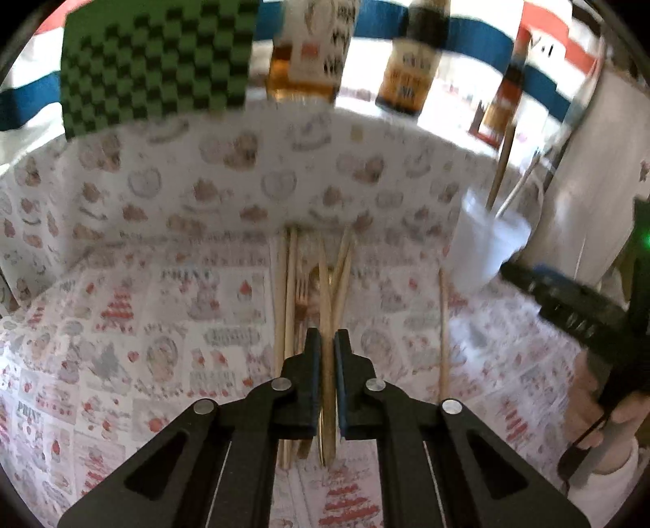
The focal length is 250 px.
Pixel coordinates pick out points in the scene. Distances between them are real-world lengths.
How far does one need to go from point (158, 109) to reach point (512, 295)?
46.6cm

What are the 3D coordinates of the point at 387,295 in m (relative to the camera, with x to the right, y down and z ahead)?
(0.065, 0.024, 0.247)

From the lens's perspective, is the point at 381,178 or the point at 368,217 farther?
the point at 368,217

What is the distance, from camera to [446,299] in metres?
0.260

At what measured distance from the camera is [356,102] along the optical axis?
23.9 cm

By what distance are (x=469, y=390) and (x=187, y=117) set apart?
34.1cm

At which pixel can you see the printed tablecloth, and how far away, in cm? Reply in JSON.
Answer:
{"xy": [142, 317], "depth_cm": 17.3}

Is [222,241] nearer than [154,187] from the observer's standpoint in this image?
No

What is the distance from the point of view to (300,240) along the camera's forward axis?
0.281 meters

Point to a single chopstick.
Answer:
(327, 390)

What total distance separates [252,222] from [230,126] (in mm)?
108

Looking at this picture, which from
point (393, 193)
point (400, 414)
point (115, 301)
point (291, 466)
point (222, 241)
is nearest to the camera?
point (400, 414)

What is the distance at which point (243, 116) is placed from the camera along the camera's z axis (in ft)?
0.571

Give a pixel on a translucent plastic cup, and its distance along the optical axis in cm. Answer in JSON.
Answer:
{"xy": [488, 248], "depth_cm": 23.1}

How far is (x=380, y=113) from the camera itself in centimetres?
22.4

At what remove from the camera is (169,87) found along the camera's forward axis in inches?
4.72

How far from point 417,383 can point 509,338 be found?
155 mm

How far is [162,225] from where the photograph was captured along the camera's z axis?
0.728ft

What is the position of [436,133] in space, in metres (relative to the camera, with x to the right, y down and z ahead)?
(0.131, -0.159, 0.236)

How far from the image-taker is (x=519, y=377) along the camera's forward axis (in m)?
0.194
